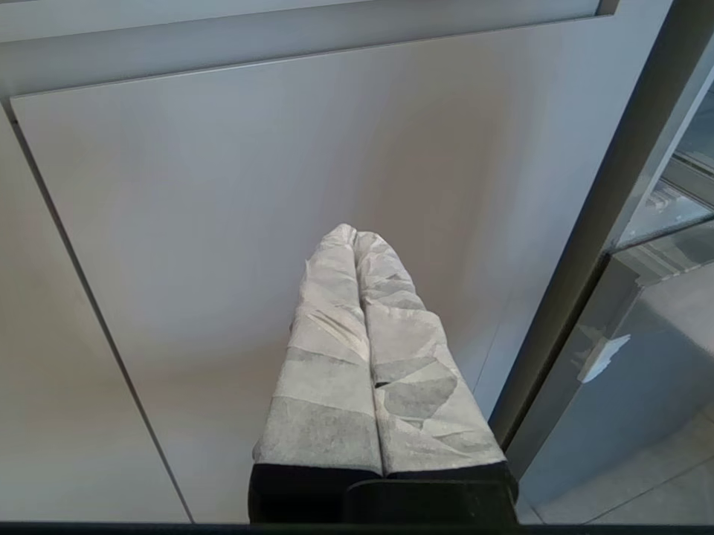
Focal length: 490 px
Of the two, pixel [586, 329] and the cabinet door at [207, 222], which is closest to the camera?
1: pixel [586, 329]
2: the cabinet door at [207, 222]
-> 2: the cabinet door at [207, 222]
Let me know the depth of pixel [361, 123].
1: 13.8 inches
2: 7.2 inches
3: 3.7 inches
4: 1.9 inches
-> 1: 13.8 inches
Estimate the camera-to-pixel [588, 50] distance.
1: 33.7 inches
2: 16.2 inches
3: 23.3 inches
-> 2: 16.2 inches
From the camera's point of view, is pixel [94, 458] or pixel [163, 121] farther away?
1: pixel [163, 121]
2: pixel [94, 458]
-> 2: pixel [94, 458]
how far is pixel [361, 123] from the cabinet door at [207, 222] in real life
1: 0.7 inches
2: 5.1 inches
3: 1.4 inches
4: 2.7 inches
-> 2: 5.1 inches
